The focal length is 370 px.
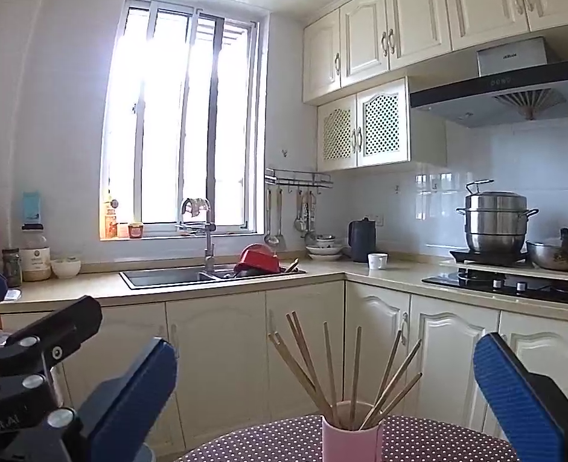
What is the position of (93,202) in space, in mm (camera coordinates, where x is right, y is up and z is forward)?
(-936, 138, 1648)

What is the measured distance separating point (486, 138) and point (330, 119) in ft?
3.221

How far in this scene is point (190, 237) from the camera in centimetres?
193.5

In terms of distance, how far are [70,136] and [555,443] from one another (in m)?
1.934

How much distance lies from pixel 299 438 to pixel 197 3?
2274mm

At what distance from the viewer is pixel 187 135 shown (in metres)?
2.026

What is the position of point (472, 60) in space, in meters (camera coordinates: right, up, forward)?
(0.812, 0.761, 1.368)

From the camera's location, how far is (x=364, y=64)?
1805 mm

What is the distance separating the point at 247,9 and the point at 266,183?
1152mm

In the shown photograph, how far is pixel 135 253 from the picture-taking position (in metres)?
1.781

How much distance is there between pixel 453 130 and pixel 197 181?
145.6 cm

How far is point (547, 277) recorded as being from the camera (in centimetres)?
103.1

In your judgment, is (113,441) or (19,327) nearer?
(113,441)

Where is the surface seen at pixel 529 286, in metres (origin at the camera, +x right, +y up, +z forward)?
(0.889, -0.205, 1.138)

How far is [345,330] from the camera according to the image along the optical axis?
1776 millimetres

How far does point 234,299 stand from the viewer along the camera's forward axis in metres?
1.461

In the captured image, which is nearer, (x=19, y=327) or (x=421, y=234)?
(x=19, y=327)

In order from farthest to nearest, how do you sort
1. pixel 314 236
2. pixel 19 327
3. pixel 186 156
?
pixel 314 236 → pixel 186 156 → pixel 19 327

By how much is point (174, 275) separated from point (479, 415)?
142.1 centimetres

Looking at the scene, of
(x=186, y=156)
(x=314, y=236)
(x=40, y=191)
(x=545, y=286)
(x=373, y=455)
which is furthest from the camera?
(x=314, y=236)

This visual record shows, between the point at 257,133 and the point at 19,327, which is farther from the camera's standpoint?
the point at 257,133

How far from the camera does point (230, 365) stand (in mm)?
1457

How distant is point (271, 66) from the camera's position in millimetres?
2162
